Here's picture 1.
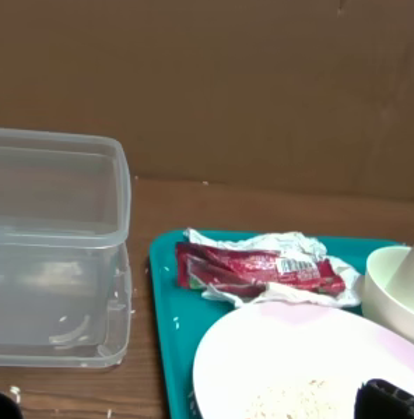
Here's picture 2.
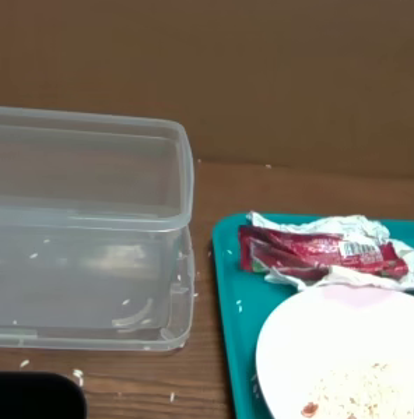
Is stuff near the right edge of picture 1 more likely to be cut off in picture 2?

yes

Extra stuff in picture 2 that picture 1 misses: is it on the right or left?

left

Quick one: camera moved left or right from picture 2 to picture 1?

right

